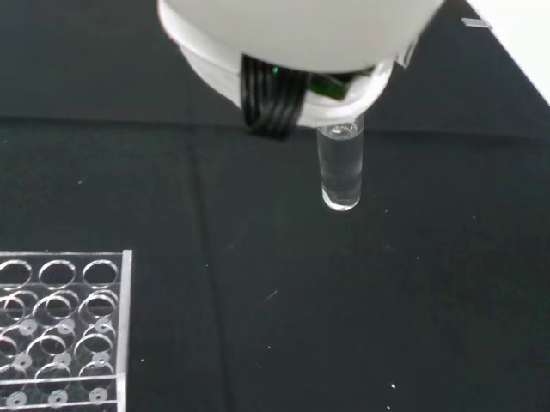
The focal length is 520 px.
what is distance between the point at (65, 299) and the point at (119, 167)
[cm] ~13.7 centimeters
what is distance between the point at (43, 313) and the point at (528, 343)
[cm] ~38.7 centimeters
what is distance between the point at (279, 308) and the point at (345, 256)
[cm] ~8.5 centimeters
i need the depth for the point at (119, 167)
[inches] Looks like 18.4 inches.
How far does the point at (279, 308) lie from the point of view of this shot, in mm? That's 414 millimeters.
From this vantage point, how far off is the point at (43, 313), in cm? I'd say 36.5 centimeters.
